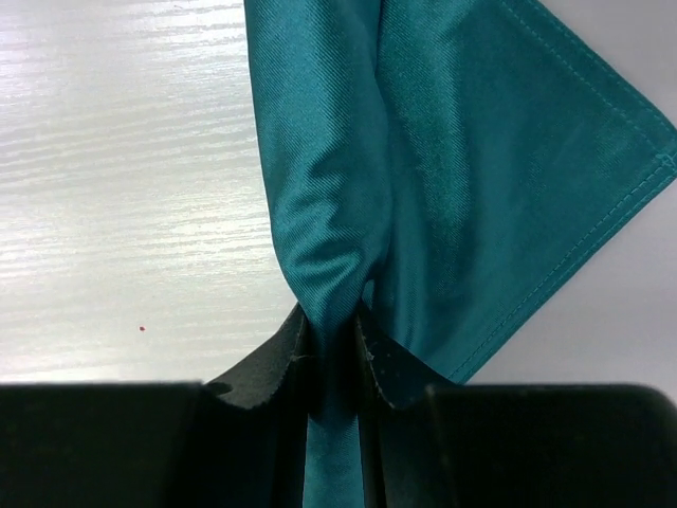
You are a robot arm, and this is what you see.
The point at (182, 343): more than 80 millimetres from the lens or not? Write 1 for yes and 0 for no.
1
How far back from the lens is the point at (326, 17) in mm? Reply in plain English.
Measured from the camera, the point at (326, 17) is 109 millimetres away.
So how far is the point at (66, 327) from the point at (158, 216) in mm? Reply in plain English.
A straight line from the point at (66, 327) to the point at (158, 216) would be 64 millimetres long.
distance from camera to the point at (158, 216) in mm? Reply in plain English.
The image puts the point at (158, 216) at a depth of 151 millimetres.
